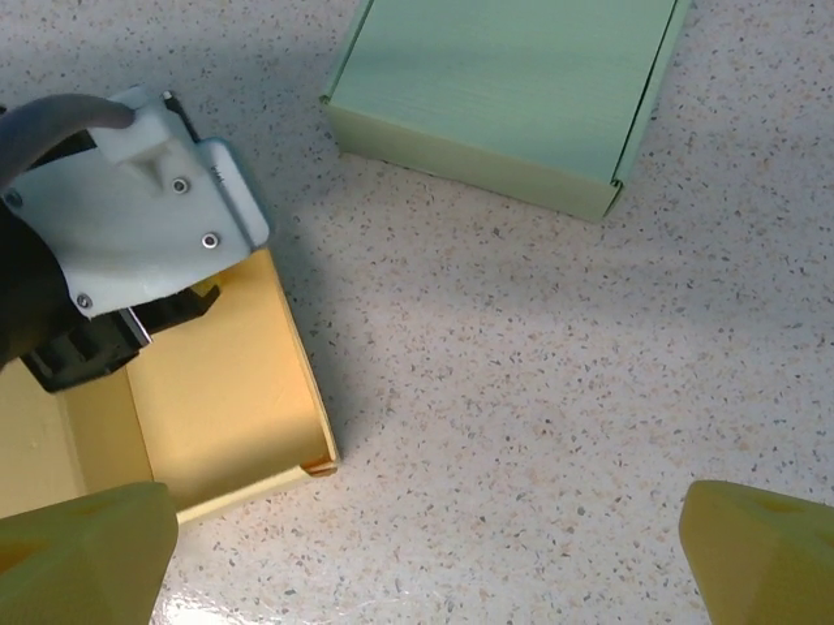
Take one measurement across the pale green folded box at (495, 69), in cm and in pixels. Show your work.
Actual span ≈ 14.7 cm
Edges: (354, 29), (649, 114)
Span in pixels = √((649 - 354)² + (114 - 29)²) = 307 px
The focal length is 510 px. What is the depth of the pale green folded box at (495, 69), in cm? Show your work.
Depth = focal length × actual span / span in pixels = 510 × 14.7 / 307 = 24.4 cm
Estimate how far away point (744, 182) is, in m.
0.255
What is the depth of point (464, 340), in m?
0.261
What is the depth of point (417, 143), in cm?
24.9
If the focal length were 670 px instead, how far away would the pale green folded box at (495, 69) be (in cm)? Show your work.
Depth = focal length × actual span / span in pixels = 670 × 14.7 / 307 = 32.1 cm
